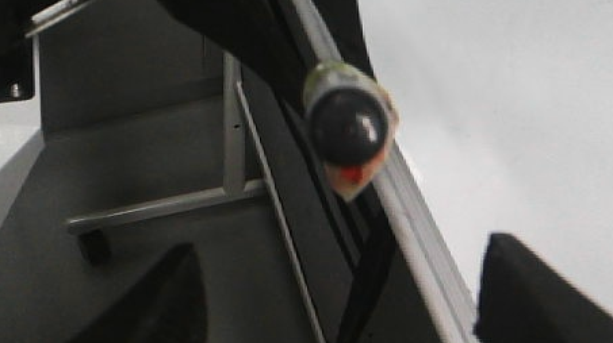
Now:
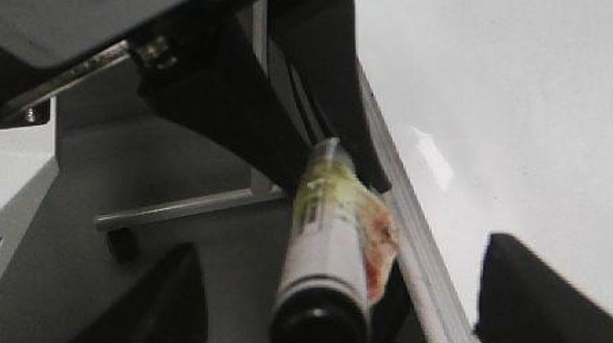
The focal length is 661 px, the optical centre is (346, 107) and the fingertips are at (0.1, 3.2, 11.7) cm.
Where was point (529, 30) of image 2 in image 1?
out of view
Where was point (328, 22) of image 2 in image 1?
out of view
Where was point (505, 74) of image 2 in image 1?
[474, 29]
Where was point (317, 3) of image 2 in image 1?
out of view
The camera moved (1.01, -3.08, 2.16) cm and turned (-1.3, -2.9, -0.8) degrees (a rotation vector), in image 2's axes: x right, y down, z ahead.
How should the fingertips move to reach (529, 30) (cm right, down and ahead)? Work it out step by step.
In image 1: out of view, so can't triangulate
Depth: about 33.3 cm
Right of the camera = (x - centre x) * depth / focal length = (529 - 346) * 33.3 / 661 = 9.2 cm
Down from the camera = (y - centre y) * depth / focal length = (30 - 107) * 33.3 / 661 = -3.9 cm
Offset = (right, down, depth) - fingertips = (9.2, -3.9, 33.3) - (0.1, 3.2, 11.7) = (9.1, -7.1, 21.6) cm
Would closing now pinch that exact spot? no
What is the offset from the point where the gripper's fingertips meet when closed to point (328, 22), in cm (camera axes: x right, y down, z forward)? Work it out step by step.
In image 1: out of view, so can't triangulate
Depth: about 16.1 cm
Right of the camera = (x - centre x) * depth / focal length = (328 - 346) * 16.1 / 661 = -0.4 cm
Down from the camera = (y - centre y) * depth / focal length = (22 - 107) * 16.1 / 661 = -2.1 cm
Offset = (right, down, depth) - fingertips = (-0.4, -2.1, 16.1) - (0.1, 3.2, 11.7) = (-0.5, -5.3, 4.4) cm
Would closing now pinch that exact spot? no
